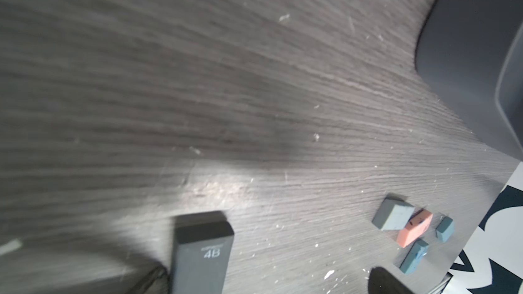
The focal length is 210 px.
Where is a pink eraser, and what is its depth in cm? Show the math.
Position in the image: (418, 223)
Endpoints: (399, 245), (429, 211)
Span in pixels = sqrt((429 - 399)**2 + (245 - 211)**2) = 45 px
Real span ~ 5.0 cm
Depth = focal length * real span / span in pixels = 210 * 5.0 / 45 = 23.3 cm
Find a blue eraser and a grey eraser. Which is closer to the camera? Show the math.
Blue eraser: pixel (418, 250), depth ~ 27.5 cm
Grey eraser: pixel (203, 243), depth ~ 8.9 cm
Comparison: 8.9 < 27.5
Closer: grey eraser
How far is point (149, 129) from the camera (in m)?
0.070
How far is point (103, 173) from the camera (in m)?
0.068
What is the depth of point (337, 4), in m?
0.085
